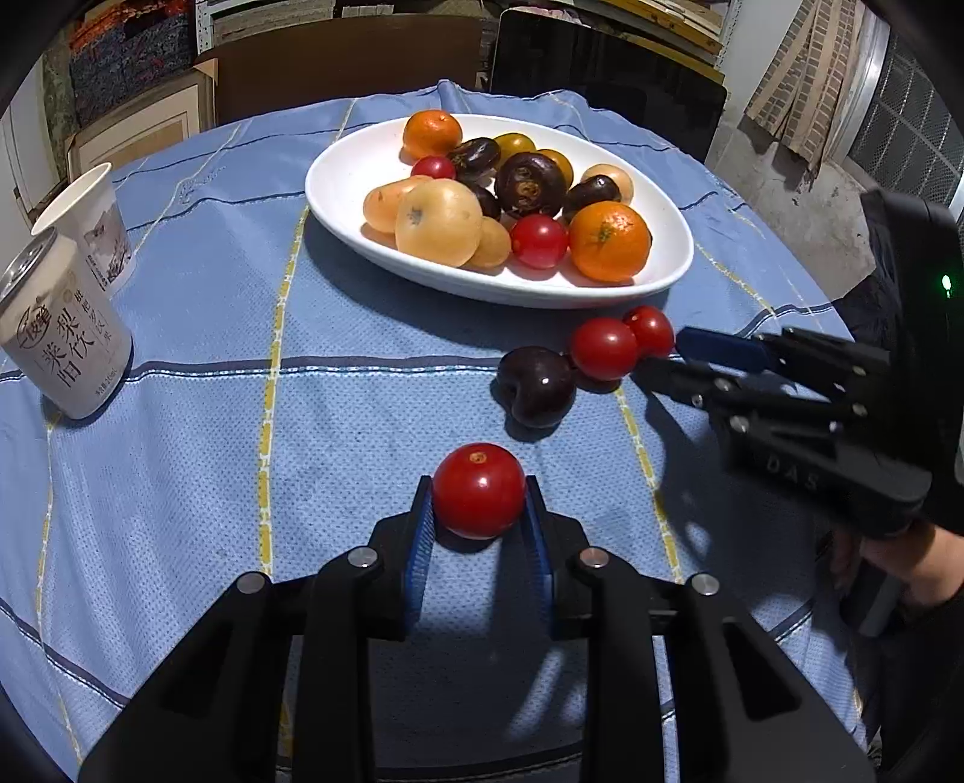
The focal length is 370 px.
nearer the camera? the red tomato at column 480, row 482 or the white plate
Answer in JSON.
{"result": "red tomato"}
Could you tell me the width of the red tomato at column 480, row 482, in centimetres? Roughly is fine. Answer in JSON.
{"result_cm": 3}
